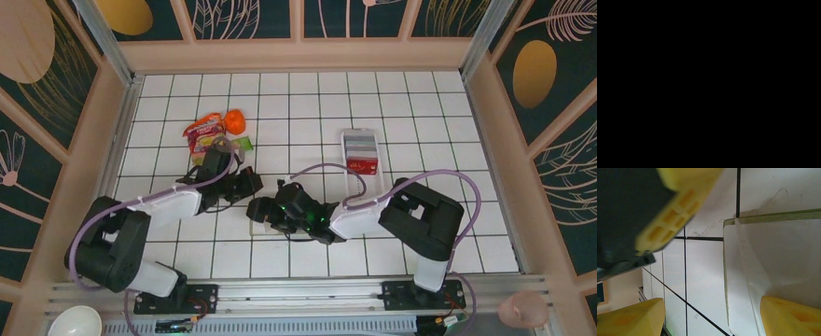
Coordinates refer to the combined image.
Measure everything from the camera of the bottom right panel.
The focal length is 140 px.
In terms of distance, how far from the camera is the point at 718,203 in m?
0.140

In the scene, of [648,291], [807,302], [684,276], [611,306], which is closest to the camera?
[807,302]

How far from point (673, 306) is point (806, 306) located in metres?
0.233

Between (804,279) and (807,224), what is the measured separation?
0.107ft

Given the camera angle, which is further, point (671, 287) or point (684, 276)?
point (671, 287)

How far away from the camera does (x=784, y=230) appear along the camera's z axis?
9.0 centimetres

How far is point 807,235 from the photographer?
8.0 centimetres

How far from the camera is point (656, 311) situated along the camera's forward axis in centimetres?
8.1

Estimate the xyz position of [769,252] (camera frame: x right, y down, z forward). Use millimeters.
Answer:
(43, -1, 99)

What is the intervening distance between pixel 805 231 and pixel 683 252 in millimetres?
160

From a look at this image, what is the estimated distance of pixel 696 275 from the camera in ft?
0.609

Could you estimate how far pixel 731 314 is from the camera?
0.135m

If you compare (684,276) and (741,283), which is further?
(684,276)

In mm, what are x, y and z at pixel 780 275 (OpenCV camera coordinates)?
(49, 15, 94)

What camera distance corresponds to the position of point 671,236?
8.0cm

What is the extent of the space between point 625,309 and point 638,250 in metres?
0.038

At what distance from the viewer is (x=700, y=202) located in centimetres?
7.5
